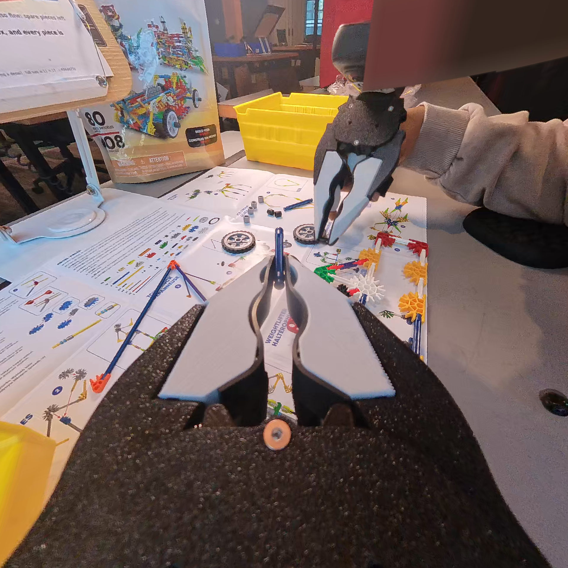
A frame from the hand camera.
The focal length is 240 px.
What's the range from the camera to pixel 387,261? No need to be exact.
12 in
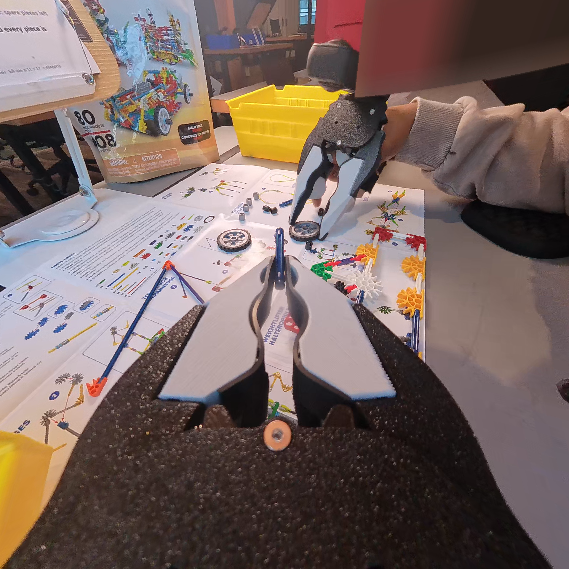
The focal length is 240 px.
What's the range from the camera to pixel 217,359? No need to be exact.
3 in
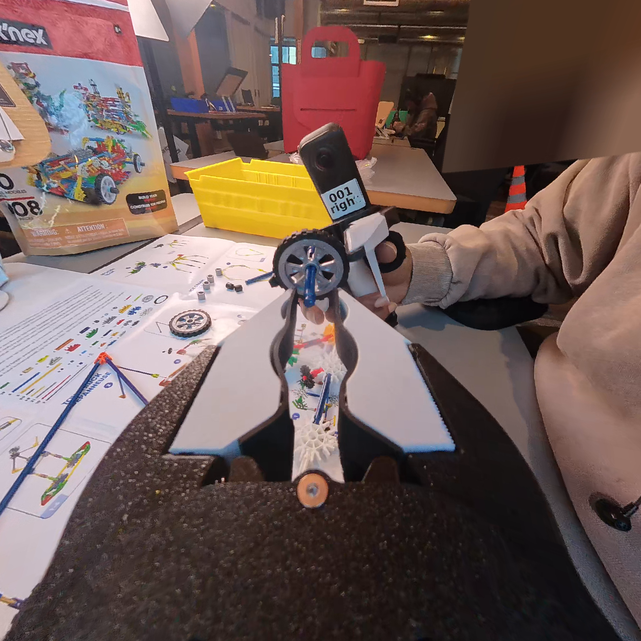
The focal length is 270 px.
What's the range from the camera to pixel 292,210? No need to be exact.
19 in
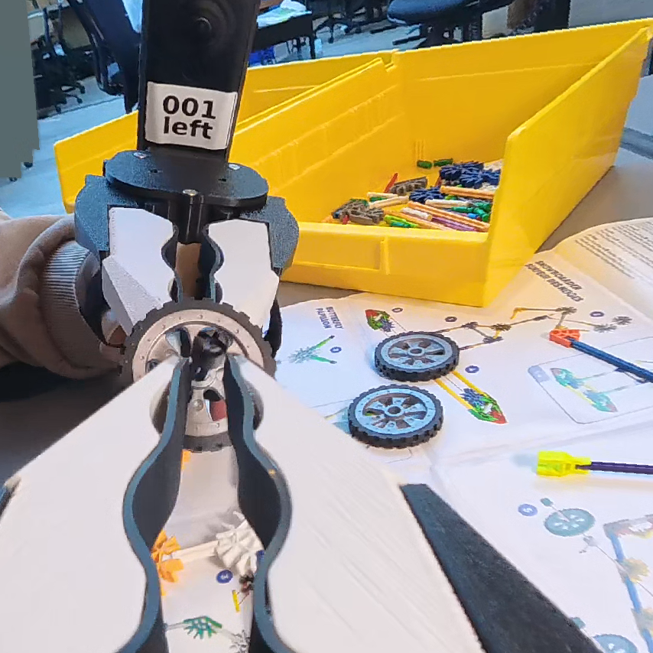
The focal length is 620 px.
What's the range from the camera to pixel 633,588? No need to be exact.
9 in
